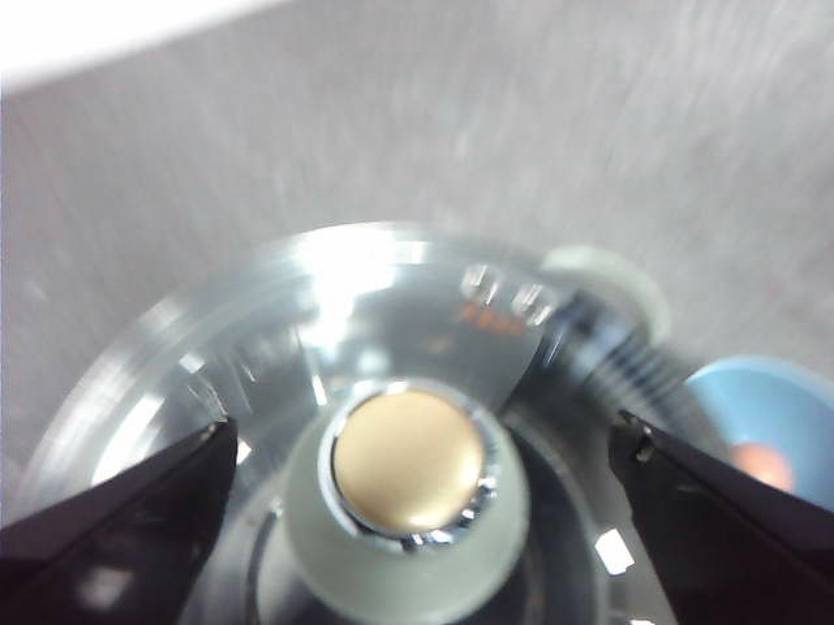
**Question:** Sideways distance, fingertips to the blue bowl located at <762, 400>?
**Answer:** 8 inches to the right

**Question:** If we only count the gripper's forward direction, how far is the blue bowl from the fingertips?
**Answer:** 8 inches

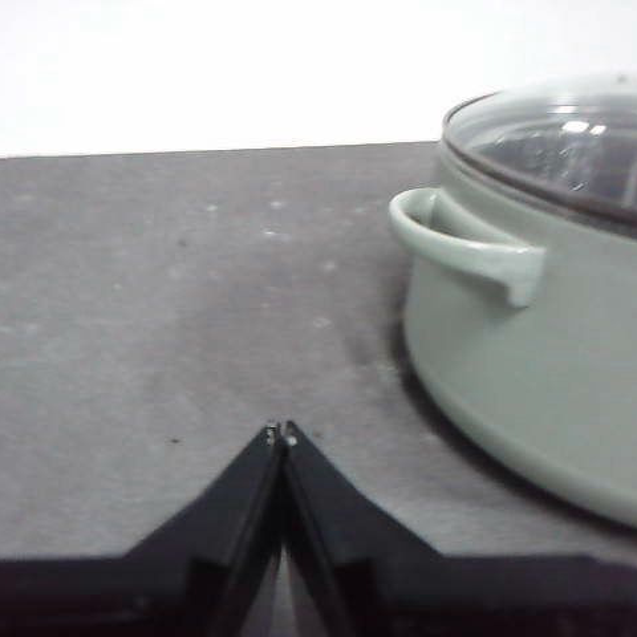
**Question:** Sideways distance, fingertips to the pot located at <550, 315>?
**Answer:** 4 inches to the right

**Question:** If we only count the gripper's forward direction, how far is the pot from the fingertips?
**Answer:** 4 inches

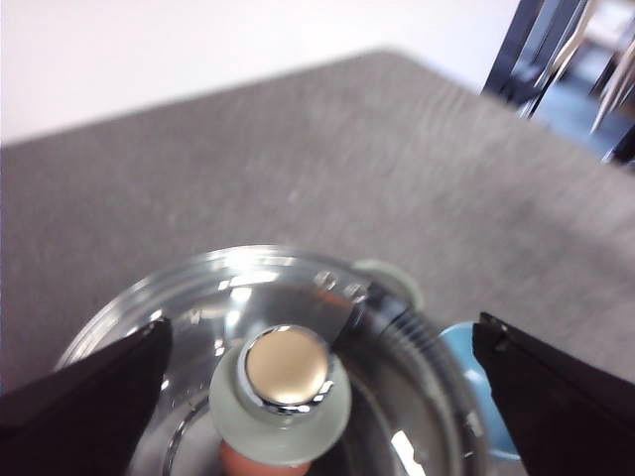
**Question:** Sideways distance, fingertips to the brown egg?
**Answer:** 2 inches to the left

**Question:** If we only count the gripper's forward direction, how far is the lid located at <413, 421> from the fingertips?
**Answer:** 5 inches

